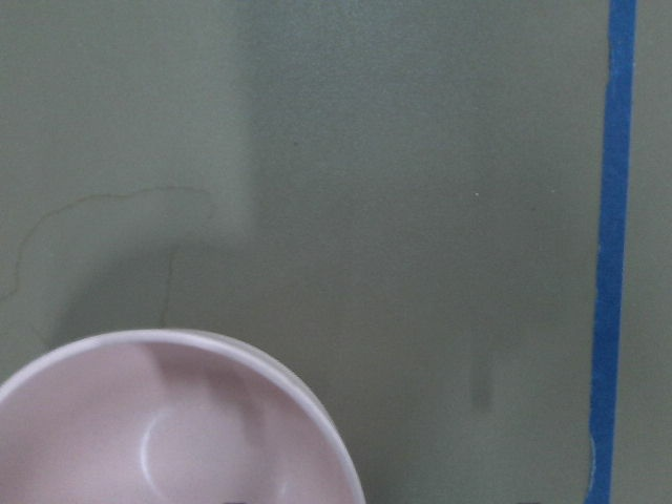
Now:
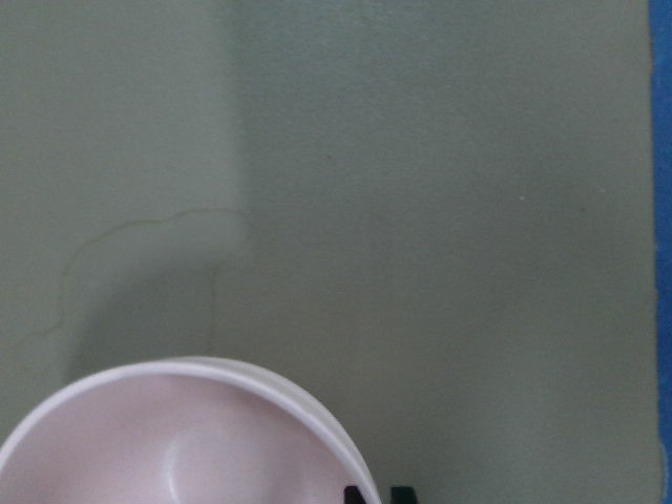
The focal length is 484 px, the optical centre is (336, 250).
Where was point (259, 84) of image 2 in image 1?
[145, 52]
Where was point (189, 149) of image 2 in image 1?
[64, 115]
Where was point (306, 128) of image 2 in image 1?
[191, 103]
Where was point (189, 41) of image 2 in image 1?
out of view
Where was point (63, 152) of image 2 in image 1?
out of view
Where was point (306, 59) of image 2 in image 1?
[195, 30]
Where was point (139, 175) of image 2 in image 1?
[7, 139]
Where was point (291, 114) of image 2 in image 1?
[176, 87]
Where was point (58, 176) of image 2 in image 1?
out of view
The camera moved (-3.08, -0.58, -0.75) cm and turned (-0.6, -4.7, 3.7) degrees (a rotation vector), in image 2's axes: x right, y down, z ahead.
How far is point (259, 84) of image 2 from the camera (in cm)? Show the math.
Match in image 1: (145, 52)
Lens distortion: small
Corrected for the turn = (145, 52) rotated by (0.6, 4.7, -3.7) degrees = (177, 63)
Parallax in x = 177 - 259 = -82 px
Pixels from centre = 177 - 336 = -159 px
Depth = (focal length · move right - pixels from centre · move ahead) / parallax = (484 · (-3.08) - (-159) · (-0.75)) / (-82) = (-1490.72 - 119.25) / (-82) = -1609.97 / (-82) = 19.6 cm
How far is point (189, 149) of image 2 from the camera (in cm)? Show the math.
Match in image 1: (64, 115)
Lens distortion: small
Corrected for the turn = (64, 115) rotated by (0.6, 4.7, -3.7) degrees = (106, 131)
Parallax in x = 106 - 189 = -83 px
Pixels from centre = 106 - 336 = -230 px
Depth = (focal length · move right - pixels from centre · move ahead) / parallax = (484 · (-3.08) - (-230) · (-0.75)) / (-83) = (-1490.72 - 172.5) / (-83) = -1663.22 / (-83) = 20.0 cm
